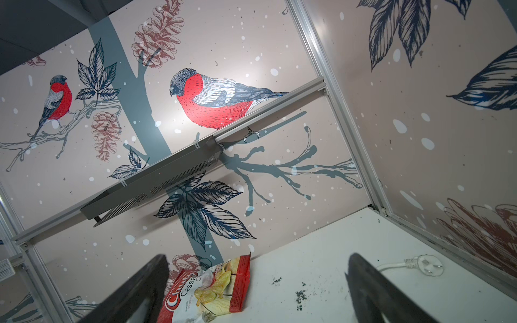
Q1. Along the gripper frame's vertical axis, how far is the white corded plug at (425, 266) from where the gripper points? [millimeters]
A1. 216 mm down

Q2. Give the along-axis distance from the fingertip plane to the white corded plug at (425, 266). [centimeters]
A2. 14.1 cm

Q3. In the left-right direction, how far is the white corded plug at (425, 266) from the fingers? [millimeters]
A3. 298 mm right

